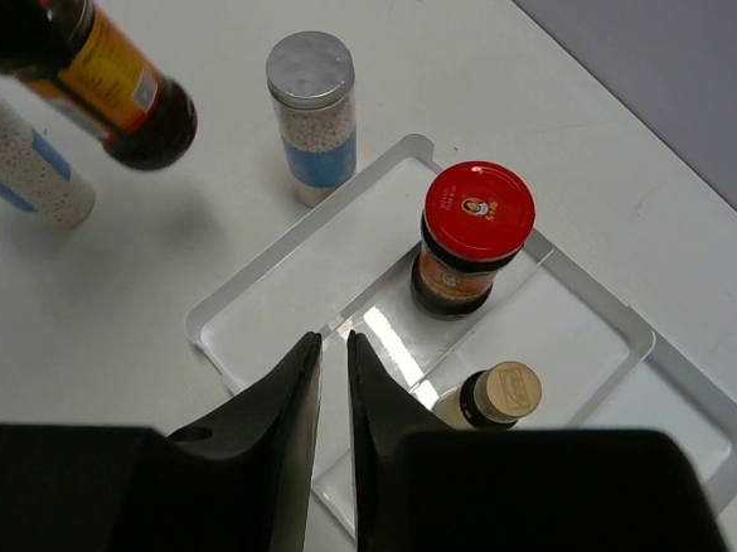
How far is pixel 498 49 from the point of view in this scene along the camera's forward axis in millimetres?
519

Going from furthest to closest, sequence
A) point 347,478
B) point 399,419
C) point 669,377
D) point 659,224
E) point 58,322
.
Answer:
point 659,224
point 58,322
point 669,377
point 347,478
point 399,419

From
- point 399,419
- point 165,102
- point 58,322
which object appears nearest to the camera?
point 399,419

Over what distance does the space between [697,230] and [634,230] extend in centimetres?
5.6

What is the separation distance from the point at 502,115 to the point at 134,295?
384 millimetres

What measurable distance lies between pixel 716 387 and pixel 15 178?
54.7 centimetres

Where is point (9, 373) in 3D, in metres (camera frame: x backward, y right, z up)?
(-0.401, -0.302, -0.082)

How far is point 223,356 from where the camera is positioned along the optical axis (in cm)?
40.3

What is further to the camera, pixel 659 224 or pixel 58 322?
pixel 659 224

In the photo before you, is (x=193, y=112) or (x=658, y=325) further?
(x=658, y=325)

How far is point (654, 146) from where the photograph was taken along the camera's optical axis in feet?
1.56

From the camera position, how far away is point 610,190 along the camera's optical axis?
0.46m

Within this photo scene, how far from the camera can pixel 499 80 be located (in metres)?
0.51

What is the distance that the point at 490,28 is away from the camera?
53.0 centimetres

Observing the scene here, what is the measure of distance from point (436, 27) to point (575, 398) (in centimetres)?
39.9

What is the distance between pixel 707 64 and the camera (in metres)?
0.41

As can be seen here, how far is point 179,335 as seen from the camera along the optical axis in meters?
0.41

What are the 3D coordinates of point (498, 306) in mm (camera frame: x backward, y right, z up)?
(-415, 108, -26)

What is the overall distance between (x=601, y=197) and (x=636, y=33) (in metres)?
0.14

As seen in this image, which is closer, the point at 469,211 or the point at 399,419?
the point at 399,419

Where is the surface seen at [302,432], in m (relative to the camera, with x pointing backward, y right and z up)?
(-0.103, -0.014, -0.033)

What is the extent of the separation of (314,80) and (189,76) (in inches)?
10.06

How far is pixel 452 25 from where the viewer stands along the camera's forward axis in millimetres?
531
